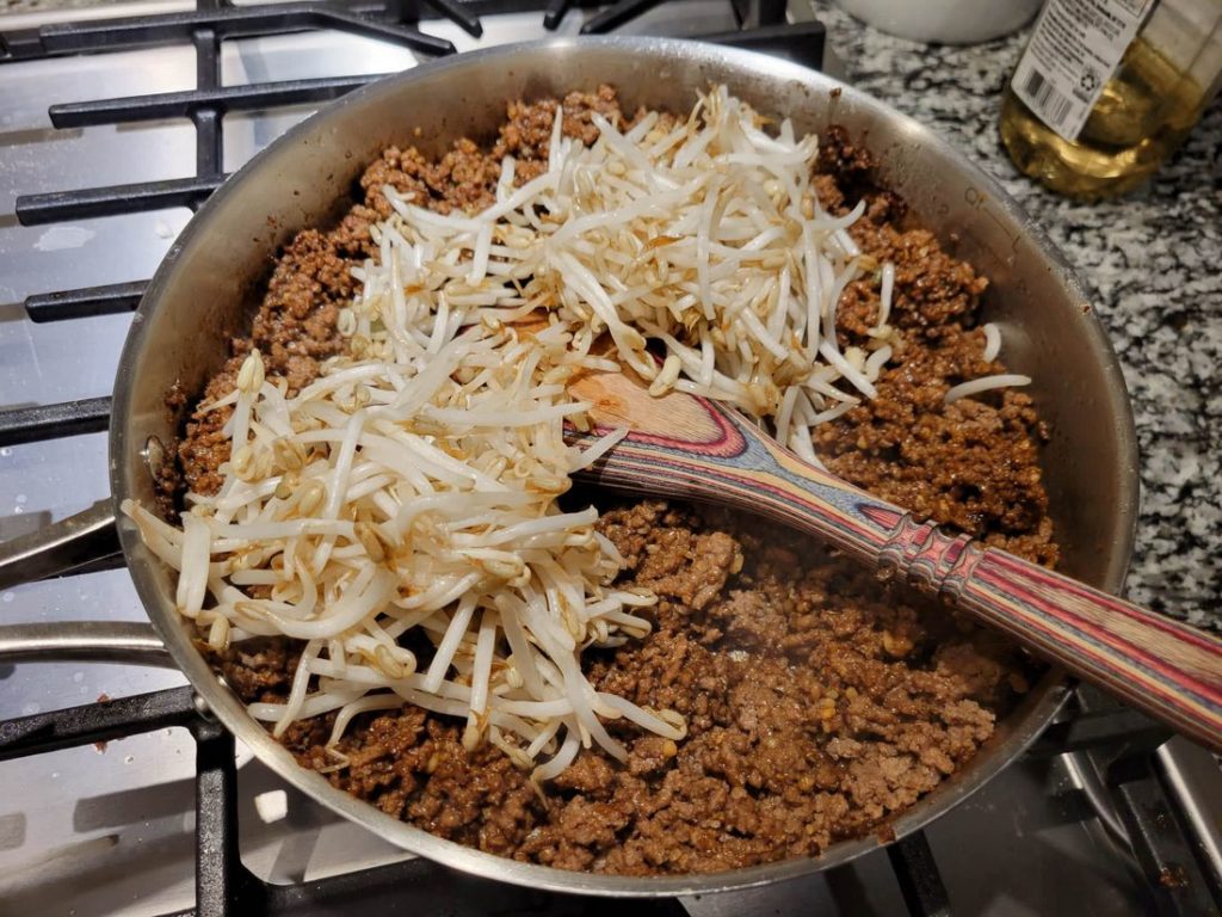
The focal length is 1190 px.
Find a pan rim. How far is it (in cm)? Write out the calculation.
Pixel: (462, 851)
Opposite edges: (117, 492), (1129, 551)
Apparent span = sqrt((1129 - 117)^2 + (551 - 492)^2) = 1014 px
Physical span ≈ 30.5 cm
Depth = focal length * physical span / apparent span = 1190 * 30.5 / 1014 = 35.8 cm
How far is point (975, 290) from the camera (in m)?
0.455
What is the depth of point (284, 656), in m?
0.390
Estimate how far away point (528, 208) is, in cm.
47.5
